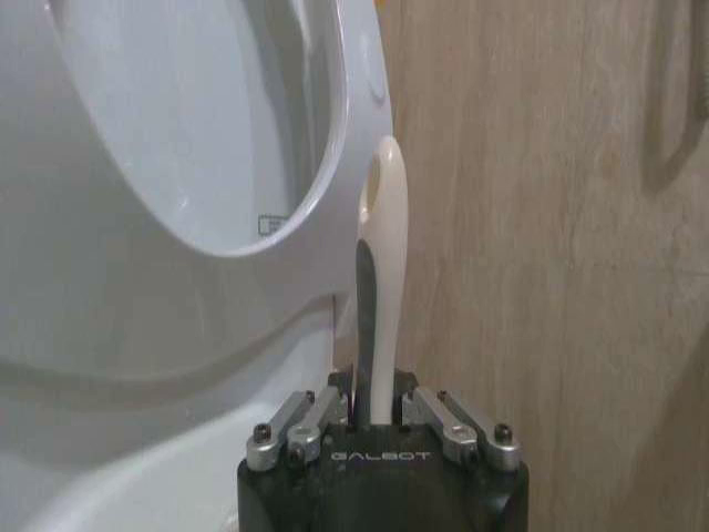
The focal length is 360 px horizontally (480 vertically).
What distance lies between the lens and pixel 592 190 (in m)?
0.546

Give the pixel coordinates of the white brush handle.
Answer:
(383, 278)

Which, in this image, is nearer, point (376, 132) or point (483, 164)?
point (376, 132)

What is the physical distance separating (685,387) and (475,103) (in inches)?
17.30

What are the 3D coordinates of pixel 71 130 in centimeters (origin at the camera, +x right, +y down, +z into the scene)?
(-12.2, -4.5, 15.3)

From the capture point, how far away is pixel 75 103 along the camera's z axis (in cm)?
15.3

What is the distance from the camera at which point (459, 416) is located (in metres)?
0.141

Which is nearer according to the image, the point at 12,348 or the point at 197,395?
the point at 12,348

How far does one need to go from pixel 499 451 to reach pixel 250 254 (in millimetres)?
182

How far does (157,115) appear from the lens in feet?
0.887

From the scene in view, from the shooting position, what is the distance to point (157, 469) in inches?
9.52

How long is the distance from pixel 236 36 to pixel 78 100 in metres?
0.210

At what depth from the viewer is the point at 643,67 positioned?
0.513 metres

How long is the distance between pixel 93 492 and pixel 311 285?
0.599ft

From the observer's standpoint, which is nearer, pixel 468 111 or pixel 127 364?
pixel 127 364

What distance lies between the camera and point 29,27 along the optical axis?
0.458 ft

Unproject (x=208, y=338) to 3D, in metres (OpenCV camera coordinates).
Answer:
(-0.105, 0.036, 0.252)

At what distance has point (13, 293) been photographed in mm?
154
